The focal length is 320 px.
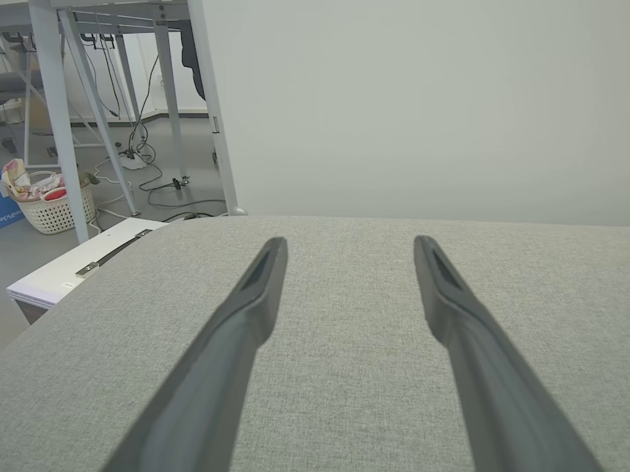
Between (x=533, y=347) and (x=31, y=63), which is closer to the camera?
(x=533, y=347)

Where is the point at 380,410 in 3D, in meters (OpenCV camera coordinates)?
(0.045, 0.118, 0.217)

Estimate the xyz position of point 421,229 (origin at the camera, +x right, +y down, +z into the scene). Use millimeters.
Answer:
(147, -9, 428)

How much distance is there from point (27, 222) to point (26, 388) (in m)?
1.509

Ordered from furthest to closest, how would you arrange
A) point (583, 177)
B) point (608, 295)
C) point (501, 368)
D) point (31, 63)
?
1. point (31, 63)
2. point (583, 177)
3. point (608, 295)
4. point (501, 368)

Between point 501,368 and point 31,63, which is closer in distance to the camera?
point 501,368

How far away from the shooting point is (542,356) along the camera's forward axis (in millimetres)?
236

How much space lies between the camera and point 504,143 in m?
0.567

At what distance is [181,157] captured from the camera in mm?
1597

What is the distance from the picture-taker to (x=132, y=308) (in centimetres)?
33.0

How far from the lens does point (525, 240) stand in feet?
1.269

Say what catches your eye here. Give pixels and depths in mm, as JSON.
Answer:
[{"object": "laundry basket", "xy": [52, 206], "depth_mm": 1215}]

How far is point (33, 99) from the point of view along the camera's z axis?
1984mm

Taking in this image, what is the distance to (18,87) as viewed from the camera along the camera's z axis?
192.0 cm

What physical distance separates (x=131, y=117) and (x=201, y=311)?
2728 millimetres

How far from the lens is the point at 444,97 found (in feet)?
1.806

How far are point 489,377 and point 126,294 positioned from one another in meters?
0.376

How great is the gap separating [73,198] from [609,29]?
1.341m
